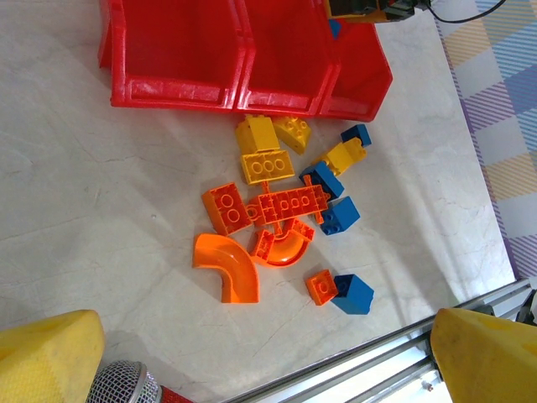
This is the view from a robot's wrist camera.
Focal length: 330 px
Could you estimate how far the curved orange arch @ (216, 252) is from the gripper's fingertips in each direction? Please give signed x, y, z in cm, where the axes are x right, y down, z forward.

(-4.6, 1.3, 22.5)

